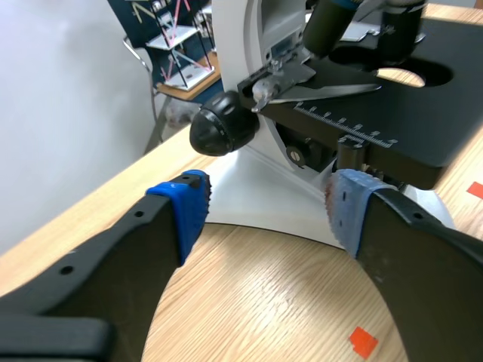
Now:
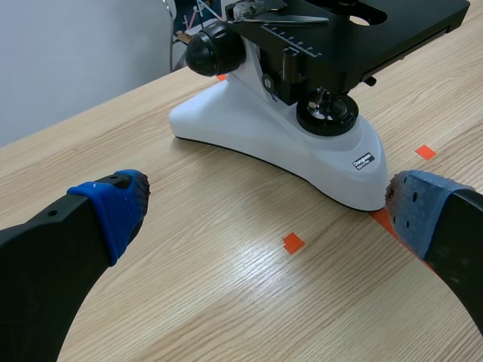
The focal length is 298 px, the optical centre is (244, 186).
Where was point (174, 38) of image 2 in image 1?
[154, 90]
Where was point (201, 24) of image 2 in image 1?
[179, 73]
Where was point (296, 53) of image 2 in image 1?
[360, 143]
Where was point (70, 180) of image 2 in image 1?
hidden
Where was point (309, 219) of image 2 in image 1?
[373, 303]
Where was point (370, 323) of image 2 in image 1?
out of view
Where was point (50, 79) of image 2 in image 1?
[34, 156]
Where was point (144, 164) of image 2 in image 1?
hidden
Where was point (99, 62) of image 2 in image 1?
[83, 129]
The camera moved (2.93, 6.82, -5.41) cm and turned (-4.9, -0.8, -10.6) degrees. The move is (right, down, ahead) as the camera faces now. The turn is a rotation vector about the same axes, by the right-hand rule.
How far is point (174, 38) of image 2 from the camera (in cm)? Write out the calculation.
Match in image 1: (154, 90)
Lens distortion: small
Corrected for the turn = (154, 90) rotated by (4.9, 0.8, 10.6) degrees = (178, 46)
Shift in y = 46 - 38 = 8 px, too small to triangulate
Estimated depth ≈ 128.1 cm
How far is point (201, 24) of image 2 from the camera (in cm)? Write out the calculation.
Match in image 1: (179, 73)
Lens distortion: small
Corrected for the turn = (179, 73) rotated by (4.9, 0.8, 10.6) degrees = (206, 33)
Shift in y = 33 - 24 = 9 px, too small to triangulate
Estimated depth ≈ 122.6 cm
